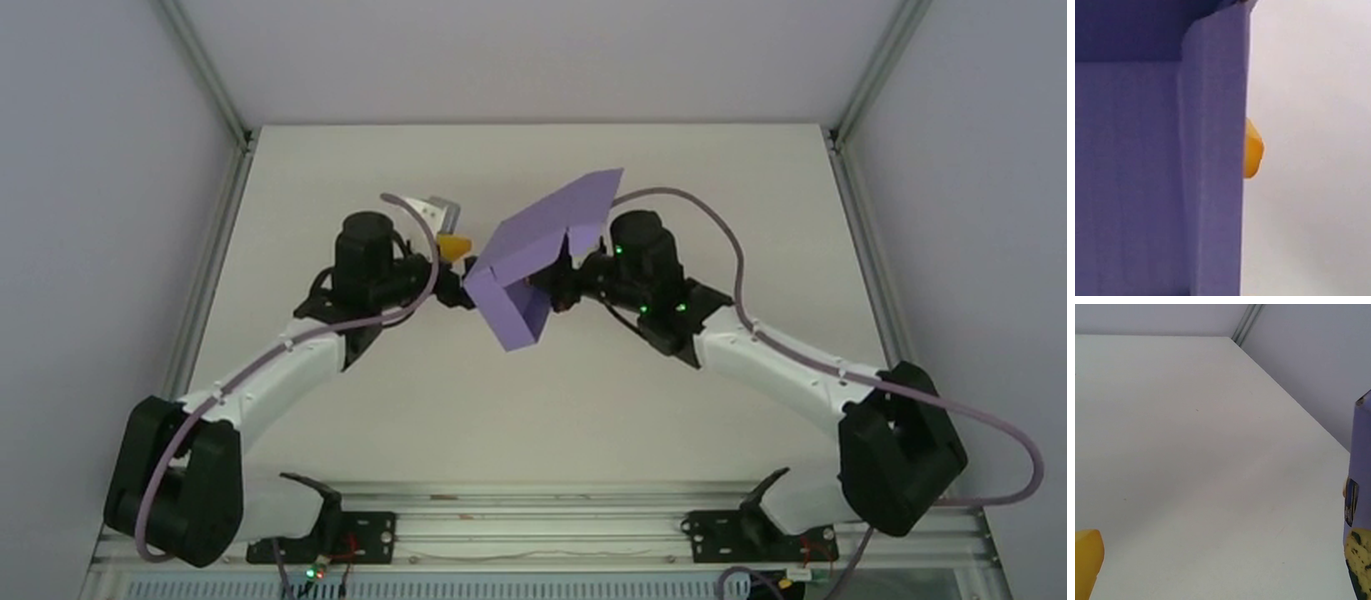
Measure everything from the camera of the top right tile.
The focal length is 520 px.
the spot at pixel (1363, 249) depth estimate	36.0 centimeters.
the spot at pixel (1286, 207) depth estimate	40.5 centimeters.
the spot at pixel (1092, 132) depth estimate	11.2 centimeters.
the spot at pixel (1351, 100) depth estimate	47.0 centimeters.
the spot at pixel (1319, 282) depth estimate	35.2 centimeters.
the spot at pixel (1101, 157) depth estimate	11.3 centimeters.
